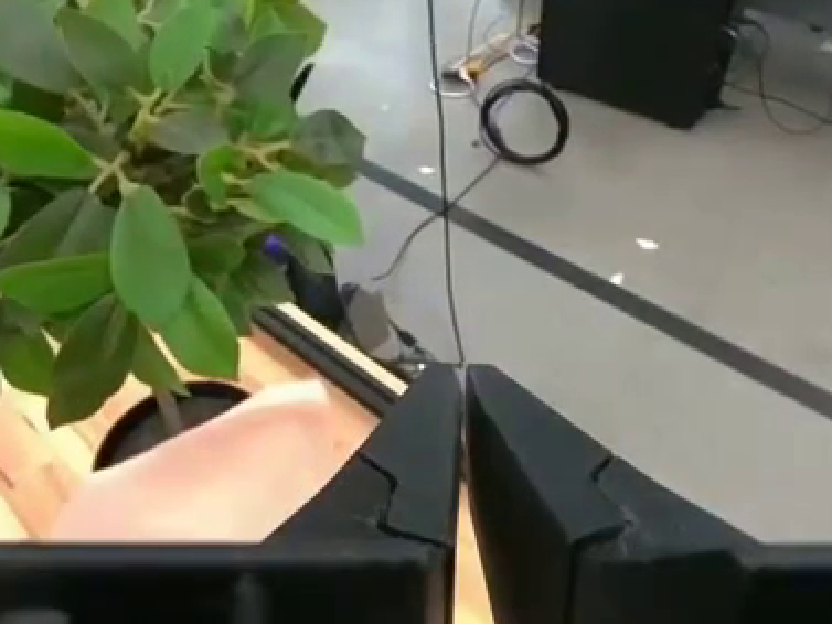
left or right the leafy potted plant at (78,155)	left
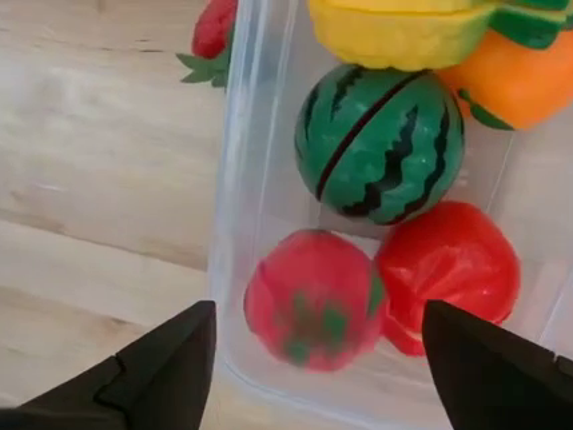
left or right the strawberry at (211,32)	left
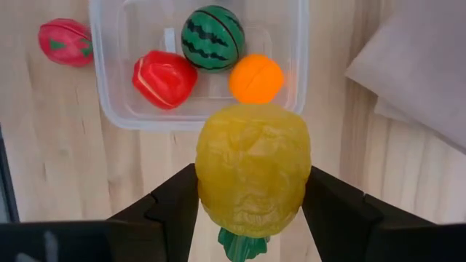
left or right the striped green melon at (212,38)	left
